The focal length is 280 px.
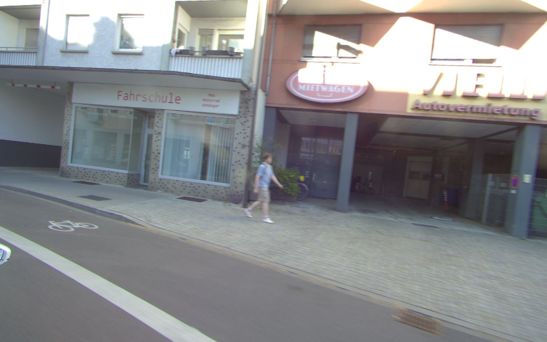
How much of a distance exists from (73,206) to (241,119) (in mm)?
5411

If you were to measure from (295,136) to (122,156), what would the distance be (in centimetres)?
877

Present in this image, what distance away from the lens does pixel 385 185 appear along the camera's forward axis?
77.1 ft

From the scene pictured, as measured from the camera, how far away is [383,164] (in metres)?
23.7

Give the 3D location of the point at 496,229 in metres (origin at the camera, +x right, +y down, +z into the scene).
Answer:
(7.87, 1.75, 9.97)

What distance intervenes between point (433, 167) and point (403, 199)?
9.85ft

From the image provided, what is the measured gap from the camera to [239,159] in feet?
31.7

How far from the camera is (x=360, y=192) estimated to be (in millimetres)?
21333

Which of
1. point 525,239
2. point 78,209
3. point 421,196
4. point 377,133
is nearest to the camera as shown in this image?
point 78,209

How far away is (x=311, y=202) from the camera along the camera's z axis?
1141cm

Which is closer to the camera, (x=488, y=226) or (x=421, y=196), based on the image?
(x=488, y=226)

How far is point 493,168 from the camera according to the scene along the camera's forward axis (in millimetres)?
17615

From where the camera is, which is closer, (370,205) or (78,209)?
(78,209)

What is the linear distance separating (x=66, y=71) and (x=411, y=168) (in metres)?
22.2

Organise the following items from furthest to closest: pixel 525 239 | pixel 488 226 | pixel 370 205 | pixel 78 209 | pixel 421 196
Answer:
pixel 421 196 → pixel 370 205 → pixel 488 226 → pixel 525 239 → pixel 78 209

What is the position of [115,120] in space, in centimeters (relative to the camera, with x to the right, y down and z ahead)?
(-758, -268, 1337)

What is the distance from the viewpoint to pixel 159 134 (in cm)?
1037

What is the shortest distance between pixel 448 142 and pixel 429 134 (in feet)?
7.81

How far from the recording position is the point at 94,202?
7.52 m

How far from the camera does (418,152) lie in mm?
21795

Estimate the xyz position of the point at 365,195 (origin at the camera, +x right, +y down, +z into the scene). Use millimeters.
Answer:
(6384, 1117, 19711)

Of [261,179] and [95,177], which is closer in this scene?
[261,179]

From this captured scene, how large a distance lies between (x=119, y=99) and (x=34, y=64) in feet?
14.9
